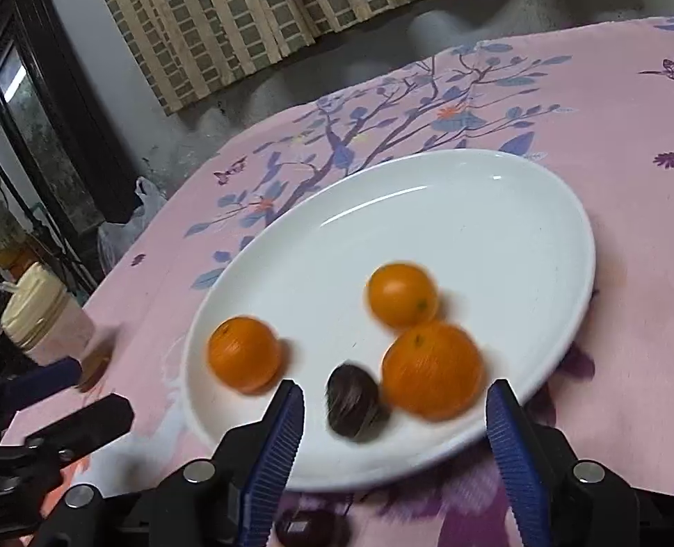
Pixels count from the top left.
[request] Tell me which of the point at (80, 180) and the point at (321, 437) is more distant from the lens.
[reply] The point at (80, 180)
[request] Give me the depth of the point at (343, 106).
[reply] About 623 mm
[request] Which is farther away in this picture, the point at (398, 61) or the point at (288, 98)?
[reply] The point at (288, 98)
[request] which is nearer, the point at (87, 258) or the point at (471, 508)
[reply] The point at (471, 508)
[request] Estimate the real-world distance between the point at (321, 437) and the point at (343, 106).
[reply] About 538 mm
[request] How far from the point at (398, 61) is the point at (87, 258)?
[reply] About 1668 mm
